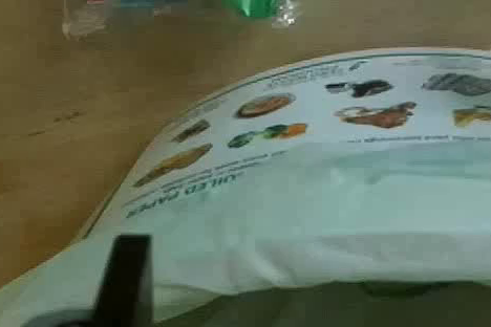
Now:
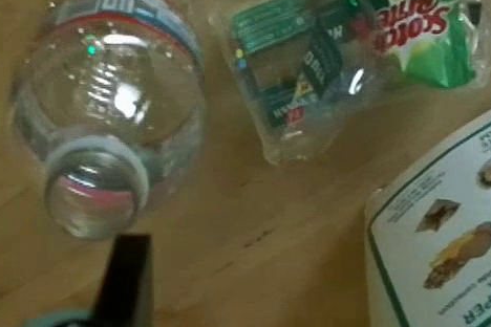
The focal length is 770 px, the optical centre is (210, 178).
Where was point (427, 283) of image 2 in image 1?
[137, 182]
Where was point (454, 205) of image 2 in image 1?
[205, 126]
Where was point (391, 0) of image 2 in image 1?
out of view
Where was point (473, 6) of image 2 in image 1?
out of view
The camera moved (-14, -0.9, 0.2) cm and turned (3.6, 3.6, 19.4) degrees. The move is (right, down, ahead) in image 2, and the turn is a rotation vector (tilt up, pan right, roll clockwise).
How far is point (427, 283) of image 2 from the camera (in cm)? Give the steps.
In image 1: (137, 182)
Lens distortion: small
With the camera's turn undone = (137, 182) rotated by (-3.6, -3.6, -19.4) degrees = (102, 262)
Parallax in x = 102 − 427 = -325 px
Pixels from centre = 102 − 210 = -108 px
Depth = (focal length × move right − pixels from centre × move ahead) ÷ parallax = (770 × (-14) − (-108) × 0.2) ÷ (-325) = (-10780 − (-21.6)) ÷ (-325) = -10758.4 ÷ (-325) = 33.1 cm
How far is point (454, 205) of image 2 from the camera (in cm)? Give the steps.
In image 1: (205, 126)
Lens distortion: small
With the camera's turn undone = (205, 126) rotated by (-3.6, -3.6, -19.4) degrees = (149, 186)
Parallax in x = 149 − 454 = -305 px
Pixels from centre = 149 − 210 = -61 px
Depth = (focal length × move right − pixels from centre × move ahead) ÷ parallax = (770 × (-14) − (-61) × 0.2) ÷ (-305) = (-10780 − (-12.2)) ÷ (-305) = -10767.8 ÷ (-305) = 35.3 cm
